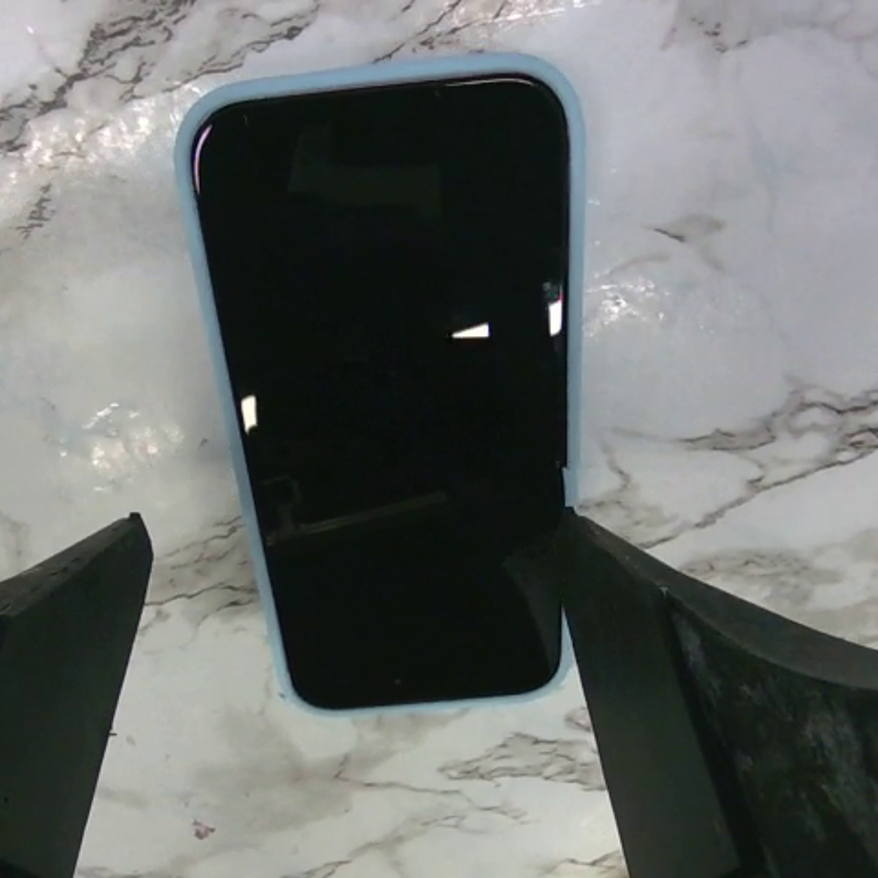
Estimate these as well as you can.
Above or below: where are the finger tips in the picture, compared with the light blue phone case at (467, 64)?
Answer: Below
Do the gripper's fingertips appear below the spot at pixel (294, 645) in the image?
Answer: No
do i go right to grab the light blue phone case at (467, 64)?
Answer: Yes
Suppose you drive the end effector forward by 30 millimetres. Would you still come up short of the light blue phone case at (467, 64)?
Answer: Yes
